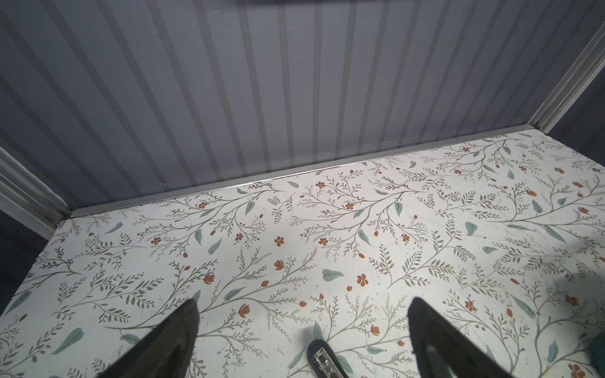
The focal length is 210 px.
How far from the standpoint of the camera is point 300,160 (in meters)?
0.510

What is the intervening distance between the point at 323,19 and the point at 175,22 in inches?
8.49

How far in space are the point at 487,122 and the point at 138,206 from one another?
2.821 ft

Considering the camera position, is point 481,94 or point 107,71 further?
point 481,94

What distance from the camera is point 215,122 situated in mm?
401

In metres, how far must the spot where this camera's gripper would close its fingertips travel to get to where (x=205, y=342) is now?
0.248

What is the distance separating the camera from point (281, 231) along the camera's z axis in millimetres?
374

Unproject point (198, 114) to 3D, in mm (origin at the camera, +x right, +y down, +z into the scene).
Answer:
(-189, -125, 384)

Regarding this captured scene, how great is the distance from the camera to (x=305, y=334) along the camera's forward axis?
0.270 m

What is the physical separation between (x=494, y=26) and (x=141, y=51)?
61.5 cm

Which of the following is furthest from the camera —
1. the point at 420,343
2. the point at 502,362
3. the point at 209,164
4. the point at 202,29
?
the point at 209,164

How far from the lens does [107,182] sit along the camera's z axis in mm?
430

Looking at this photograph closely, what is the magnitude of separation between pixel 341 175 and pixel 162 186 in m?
0.393

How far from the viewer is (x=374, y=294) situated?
301 millimetres

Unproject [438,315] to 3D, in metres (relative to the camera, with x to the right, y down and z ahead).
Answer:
(0.051, 0.045, 0.080)

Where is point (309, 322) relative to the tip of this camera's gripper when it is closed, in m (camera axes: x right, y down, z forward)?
(0.009, 0.114, 0.185)

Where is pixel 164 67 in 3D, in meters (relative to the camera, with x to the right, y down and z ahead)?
(-0.214, -0.175, 0.326)

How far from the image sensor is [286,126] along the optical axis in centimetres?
44.1

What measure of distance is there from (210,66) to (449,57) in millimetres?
453

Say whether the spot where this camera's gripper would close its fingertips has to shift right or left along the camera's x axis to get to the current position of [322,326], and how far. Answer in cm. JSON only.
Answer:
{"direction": "right", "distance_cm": 2.6}

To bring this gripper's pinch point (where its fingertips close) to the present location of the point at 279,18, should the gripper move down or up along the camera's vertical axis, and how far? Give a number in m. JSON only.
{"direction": "up", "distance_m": 0.291}

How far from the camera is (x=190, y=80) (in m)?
0.345

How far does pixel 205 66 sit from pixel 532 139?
75.7 cm

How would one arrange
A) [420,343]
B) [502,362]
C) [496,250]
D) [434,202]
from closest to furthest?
[420,343], [502,362], [496,250], [434,202]

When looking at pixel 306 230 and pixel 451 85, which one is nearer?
pixel 306 230

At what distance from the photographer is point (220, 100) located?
377mm

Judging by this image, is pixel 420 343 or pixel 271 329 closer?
pixel 420 343
